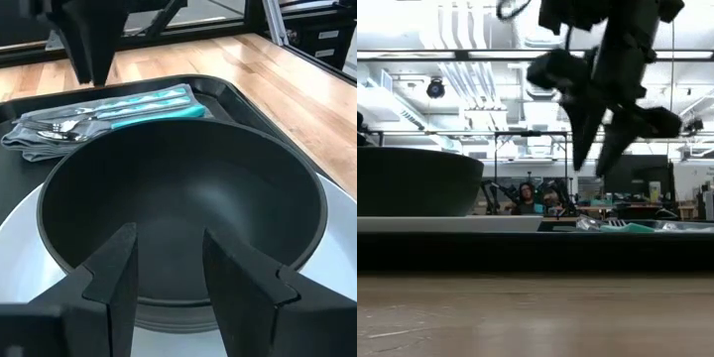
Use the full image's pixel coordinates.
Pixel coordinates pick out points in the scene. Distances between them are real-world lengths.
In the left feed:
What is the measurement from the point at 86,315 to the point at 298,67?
0.556m

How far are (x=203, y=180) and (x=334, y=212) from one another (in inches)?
3.59

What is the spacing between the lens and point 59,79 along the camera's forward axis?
0.540m

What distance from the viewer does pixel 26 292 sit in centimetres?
19.1

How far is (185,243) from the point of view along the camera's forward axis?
0.228m

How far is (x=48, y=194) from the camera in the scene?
170 mm

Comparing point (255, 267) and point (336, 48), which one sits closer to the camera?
point (255, 267)

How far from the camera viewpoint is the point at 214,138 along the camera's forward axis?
0.230m

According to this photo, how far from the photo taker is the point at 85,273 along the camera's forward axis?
6.8 centimetres

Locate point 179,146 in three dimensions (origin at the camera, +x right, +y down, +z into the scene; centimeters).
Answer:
(0.0, -2.4, 24.1)

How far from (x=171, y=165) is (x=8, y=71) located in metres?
0.506

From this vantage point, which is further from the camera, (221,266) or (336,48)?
(336,48)

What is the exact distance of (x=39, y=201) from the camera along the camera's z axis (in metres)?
0.160

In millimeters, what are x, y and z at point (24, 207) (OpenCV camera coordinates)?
(-117, 22, 231)

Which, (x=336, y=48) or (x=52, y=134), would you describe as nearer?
(x=52, y=134)

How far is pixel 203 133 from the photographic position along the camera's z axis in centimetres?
23.2

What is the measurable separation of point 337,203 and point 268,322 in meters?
0.192
